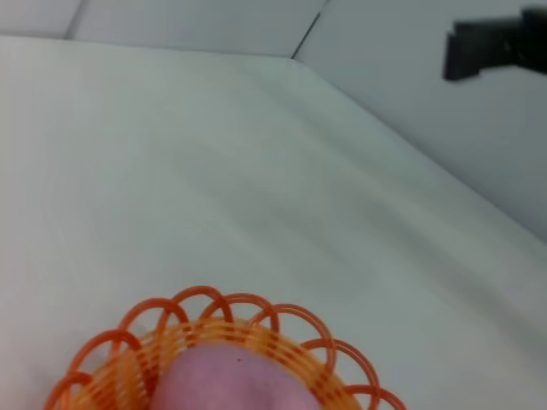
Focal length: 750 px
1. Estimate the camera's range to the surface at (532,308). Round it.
From where the picture was taken, the surface at (532,308) is about 67 cm away.
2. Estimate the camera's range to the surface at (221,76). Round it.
From where the picture was taken, the surface at (221,76) is about 74 cm away.
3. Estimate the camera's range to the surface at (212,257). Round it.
From where the picture was taken, the surface at (212,257) is about 45 cm away.
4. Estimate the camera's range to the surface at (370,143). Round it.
From where the picture was taken, the surface at (370,143) is about 82 cm away.
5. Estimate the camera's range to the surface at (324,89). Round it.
From where the picture was taken, the surface at (324,89) is about 91 cm away.
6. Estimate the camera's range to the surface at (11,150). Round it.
From where the picture was taken, the surface at (11,150) is about 43 cm away.
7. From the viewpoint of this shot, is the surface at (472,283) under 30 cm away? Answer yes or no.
No
